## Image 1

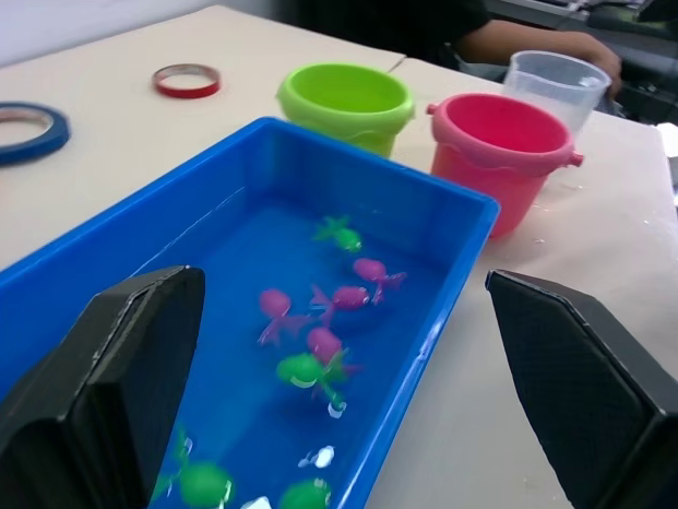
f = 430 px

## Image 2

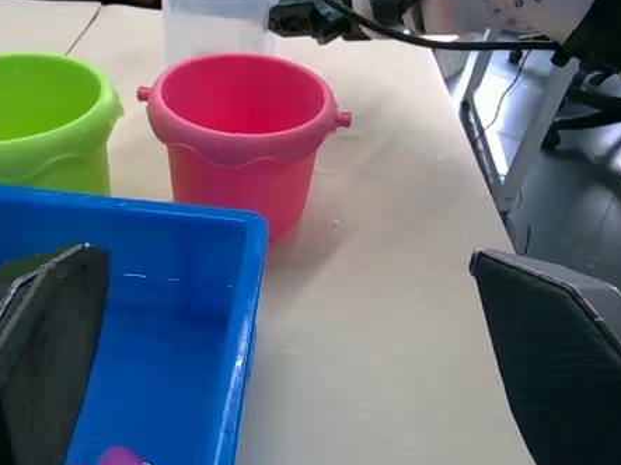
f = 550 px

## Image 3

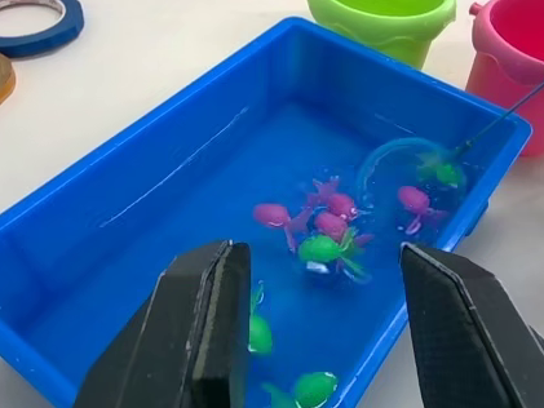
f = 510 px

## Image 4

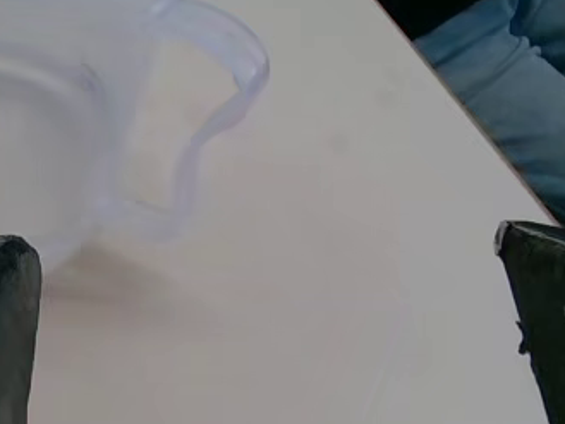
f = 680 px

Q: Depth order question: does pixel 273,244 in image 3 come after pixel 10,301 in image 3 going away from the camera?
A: yes
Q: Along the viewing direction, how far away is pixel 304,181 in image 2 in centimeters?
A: Around 35.8 centimeters.
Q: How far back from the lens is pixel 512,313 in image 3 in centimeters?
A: Pixel 512,313 in image 3 sits about 6.7 centimeters away.
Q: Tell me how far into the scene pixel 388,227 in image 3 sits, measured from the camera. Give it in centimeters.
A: Roughly 34.0 centimeters.
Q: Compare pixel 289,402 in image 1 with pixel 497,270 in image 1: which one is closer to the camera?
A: Looks like pixel 497,270 in image 1.
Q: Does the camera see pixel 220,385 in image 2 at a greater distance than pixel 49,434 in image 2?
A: yes
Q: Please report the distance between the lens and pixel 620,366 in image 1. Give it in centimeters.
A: About 6.3 centimeters from the camera.
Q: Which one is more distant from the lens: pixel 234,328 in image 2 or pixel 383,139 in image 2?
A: I'd go with pixel 383,139 in image 2.
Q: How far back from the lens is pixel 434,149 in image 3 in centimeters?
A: Looks like 36.2 centimeters.
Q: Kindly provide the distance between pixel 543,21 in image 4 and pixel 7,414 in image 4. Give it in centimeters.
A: That's roughly 86.8 centimeters.
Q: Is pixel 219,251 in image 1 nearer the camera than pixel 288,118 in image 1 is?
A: yes
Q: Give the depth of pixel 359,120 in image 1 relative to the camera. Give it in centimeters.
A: I'd estimate 34.4 centimeters.
